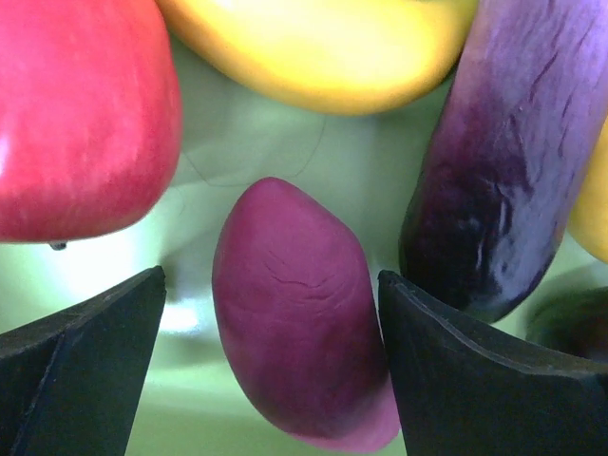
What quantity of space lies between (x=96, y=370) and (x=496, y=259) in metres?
0.107

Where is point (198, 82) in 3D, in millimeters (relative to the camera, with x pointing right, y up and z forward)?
(-35, 48, 133)

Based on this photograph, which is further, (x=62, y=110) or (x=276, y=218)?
(x=276, y=218)

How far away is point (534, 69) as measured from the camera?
10.2 centimetres

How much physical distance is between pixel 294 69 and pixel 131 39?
0.134 ft

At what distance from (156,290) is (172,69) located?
7.5 centimetres

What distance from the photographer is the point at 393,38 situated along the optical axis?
10.8 cm

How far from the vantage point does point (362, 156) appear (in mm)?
148

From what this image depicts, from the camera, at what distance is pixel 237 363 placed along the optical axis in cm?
12.2

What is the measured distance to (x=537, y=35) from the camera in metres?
0.100

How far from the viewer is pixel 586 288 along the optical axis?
6.87 inches

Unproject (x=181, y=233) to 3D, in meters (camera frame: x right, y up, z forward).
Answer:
(-0.044, -0.002, 0.146)

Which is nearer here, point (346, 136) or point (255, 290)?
point (255, 290)

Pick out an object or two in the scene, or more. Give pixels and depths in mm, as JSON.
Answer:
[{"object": "yellow banana", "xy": [320, 48], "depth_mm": 103}, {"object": "red apple", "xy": [17, 114], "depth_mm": 72}, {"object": "purple eggplant", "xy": [511, 161], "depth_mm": 109}]

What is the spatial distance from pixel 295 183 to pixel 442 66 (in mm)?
59

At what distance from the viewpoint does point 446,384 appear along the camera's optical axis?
86mm

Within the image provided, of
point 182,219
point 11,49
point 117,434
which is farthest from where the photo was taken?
point 182,219

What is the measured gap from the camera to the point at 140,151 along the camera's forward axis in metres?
0.085
